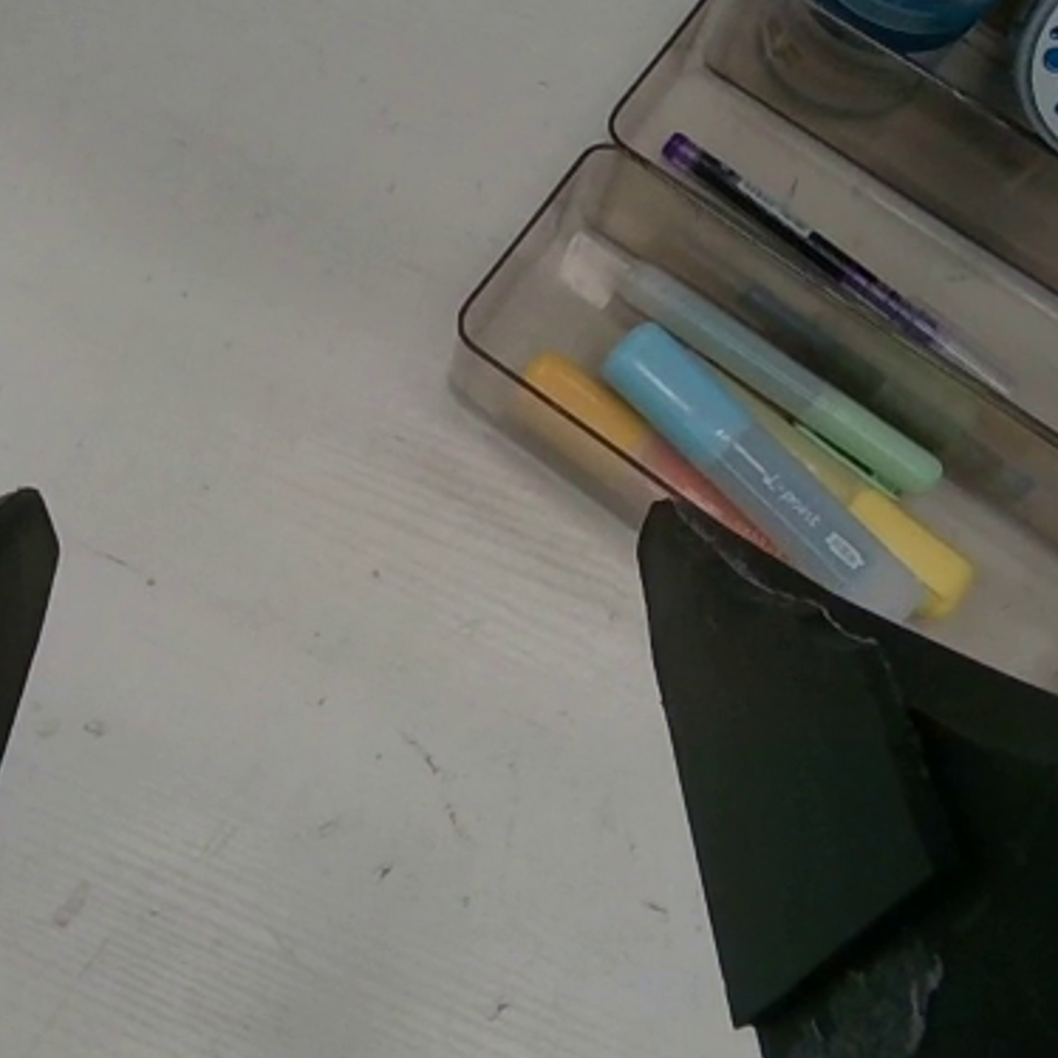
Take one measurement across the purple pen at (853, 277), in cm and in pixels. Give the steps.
Actual span ≈ 14.3 cm
Edges: (669, 143), (1008, 390)
Span in pixels = √((1008 - 669)² + (390 - 143)²) = 419 px
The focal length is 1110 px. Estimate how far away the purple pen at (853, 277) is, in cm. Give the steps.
Distance = focal length × actual span / span in pixels = 1110 × 14.3 / 419 = 37.9 cm
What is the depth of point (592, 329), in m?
0.376
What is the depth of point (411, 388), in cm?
37.4
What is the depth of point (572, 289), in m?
0.380
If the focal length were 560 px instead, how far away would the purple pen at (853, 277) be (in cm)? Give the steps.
Distance = focal length × actual span / span in pixels = 560 × 14.3 / 419 = 19.1 cm
